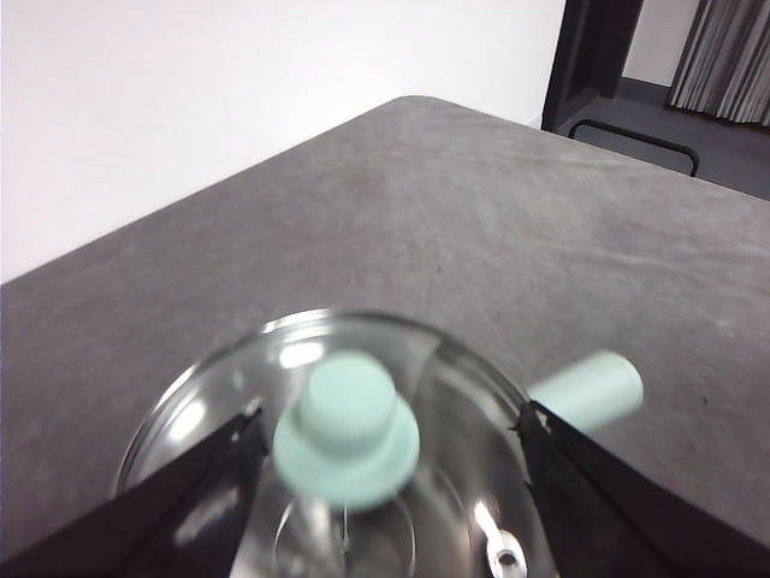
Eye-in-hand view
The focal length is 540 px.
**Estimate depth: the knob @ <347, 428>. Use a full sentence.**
In camera coordinates, the knob @ <347, 428> has a depth of 17.0 centimeters.

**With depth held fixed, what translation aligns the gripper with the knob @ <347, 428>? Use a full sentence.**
Lining the jaws up with the knob @ <347, 428> requires a translation of 1.6 centimeters left and 2.9 centimeters down.

